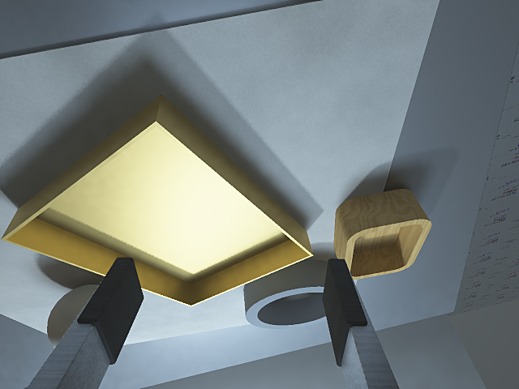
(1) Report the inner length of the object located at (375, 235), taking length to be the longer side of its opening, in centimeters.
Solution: 6.0 centimetres
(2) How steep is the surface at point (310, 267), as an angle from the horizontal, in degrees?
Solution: 90°
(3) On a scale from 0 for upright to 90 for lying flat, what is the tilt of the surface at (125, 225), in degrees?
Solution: 90°
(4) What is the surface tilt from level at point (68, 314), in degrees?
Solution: 78°
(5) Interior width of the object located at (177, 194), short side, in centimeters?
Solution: 10.9 centimetres
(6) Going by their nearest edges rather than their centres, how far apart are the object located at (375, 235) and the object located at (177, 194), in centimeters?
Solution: 2.1 centimetres
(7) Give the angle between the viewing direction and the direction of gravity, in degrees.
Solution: 48°
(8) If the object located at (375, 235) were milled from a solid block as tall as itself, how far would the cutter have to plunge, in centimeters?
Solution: 2.0 centimetres
